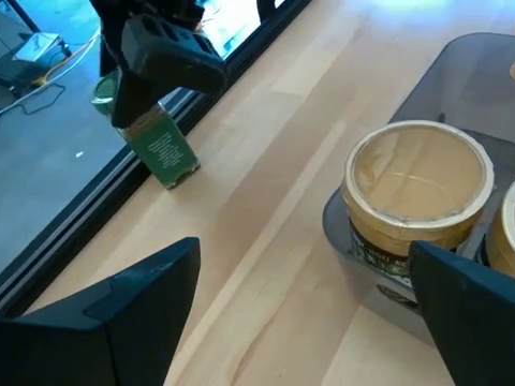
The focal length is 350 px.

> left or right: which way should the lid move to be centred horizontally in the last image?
left
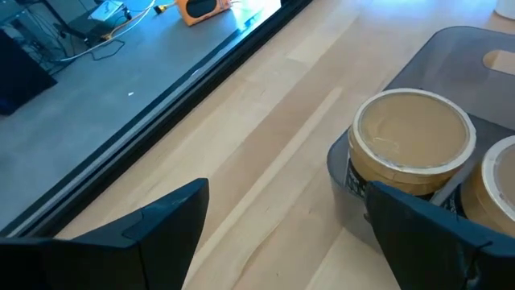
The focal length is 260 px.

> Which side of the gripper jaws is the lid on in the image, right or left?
right
